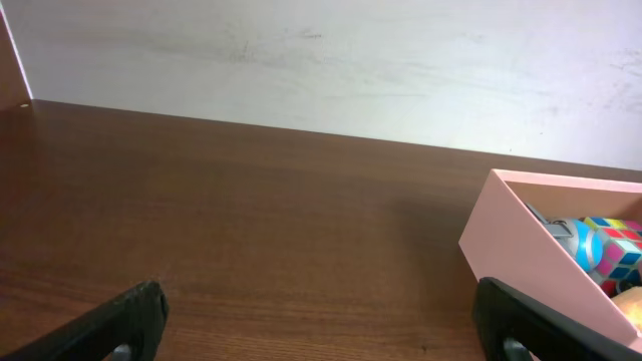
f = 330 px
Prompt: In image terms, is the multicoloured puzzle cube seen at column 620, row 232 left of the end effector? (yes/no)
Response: No.

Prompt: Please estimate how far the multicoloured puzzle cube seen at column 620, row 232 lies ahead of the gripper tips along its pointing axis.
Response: 20.7 centimeters.

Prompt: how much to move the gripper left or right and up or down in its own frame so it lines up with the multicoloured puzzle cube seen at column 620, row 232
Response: Right by 30.8 centimeters, down by 12.2 centimeters.

